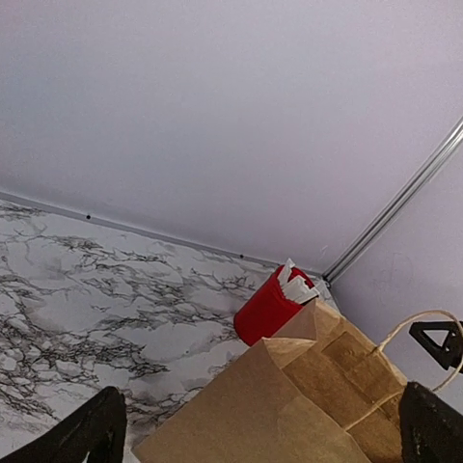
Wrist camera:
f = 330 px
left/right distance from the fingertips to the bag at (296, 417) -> right 2.6 centimetres
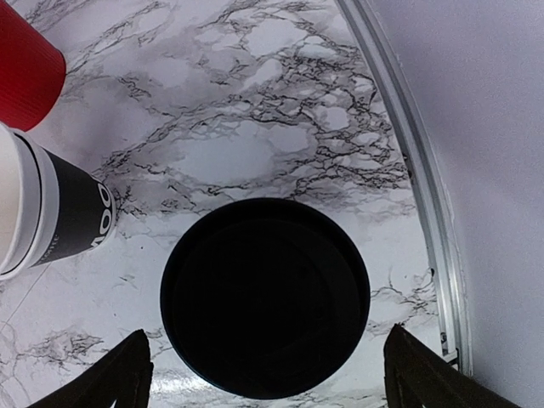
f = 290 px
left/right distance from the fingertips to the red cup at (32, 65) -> left 20.9 centimetres
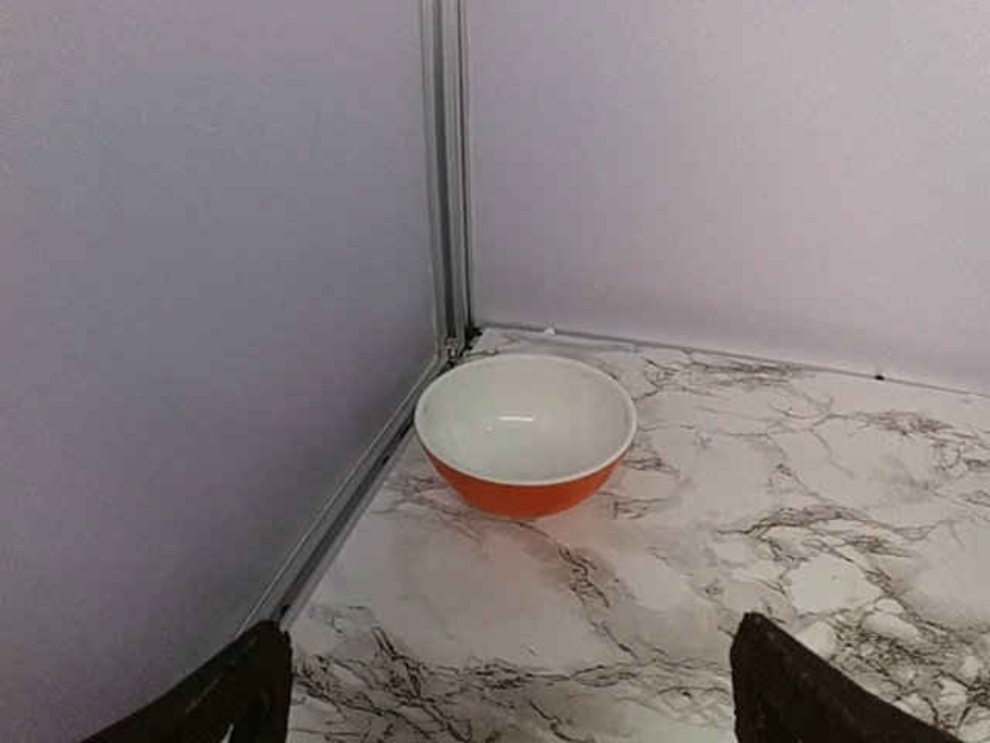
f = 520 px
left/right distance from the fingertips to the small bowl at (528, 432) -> right 1.2 centimetres
